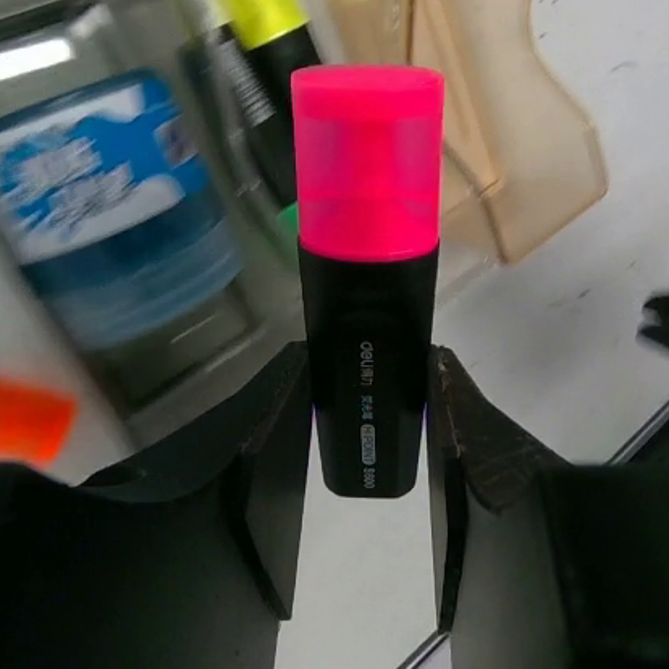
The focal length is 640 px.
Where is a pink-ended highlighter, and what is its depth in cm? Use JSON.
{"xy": [367, 120], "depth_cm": 10.7}
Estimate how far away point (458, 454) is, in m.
0.083
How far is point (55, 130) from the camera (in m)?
0.168
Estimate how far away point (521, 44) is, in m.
0.354
